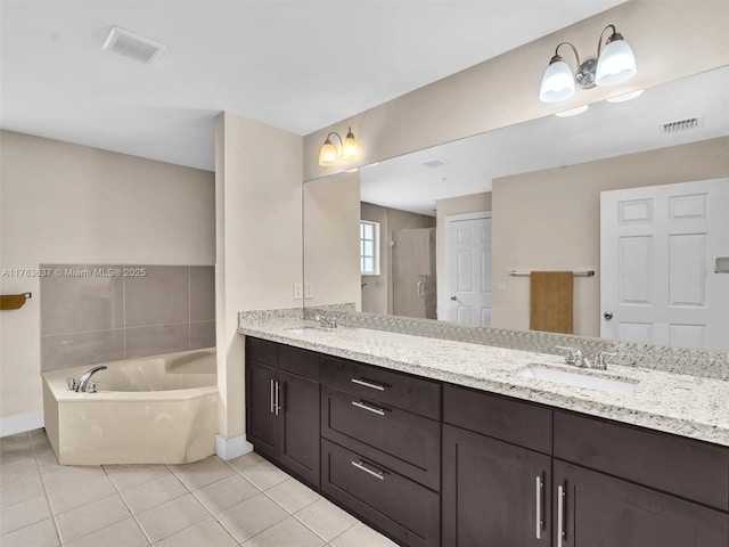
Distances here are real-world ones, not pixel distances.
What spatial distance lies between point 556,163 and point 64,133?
3.42 m

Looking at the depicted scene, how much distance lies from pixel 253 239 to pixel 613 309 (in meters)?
2.18

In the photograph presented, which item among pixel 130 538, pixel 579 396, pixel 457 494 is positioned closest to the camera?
pixel 579 396

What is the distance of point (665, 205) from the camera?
1.59 m

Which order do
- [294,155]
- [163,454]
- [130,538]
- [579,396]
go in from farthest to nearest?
[294,155] → [163,454] → [130,538] → [579,396]

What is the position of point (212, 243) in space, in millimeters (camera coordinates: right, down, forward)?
(-1572, -312, 4145)

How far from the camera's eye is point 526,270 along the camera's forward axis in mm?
2000

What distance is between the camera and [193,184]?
4.00 metres

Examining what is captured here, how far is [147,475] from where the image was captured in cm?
246

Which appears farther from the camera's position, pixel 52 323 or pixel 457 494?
pixel 52 323

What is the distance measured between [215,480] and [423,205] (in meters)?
2.08

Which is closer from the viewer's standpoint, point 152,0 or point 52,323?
point 152,0

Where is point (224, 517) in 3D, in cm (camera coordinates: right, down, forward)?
(-71, 125, 204)

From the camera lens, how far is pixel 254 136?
9.21 ft

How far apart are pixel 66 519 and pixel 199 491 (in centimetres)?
62

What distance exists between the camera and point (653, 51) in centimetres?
154

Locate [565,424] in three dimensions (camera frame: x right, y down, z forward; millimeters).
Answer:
(642, 482, 1281)

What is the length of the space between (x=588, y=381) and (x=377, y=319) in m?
1.39

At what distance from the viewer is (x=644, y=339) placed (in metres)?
1.65

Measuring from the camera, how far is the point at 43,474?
2.46 meters

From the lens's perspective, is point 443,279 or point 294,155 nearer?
point 443,279

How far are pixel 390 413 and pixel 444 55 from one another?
68.1 inches

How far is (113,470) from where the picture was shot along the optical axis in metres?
2.53
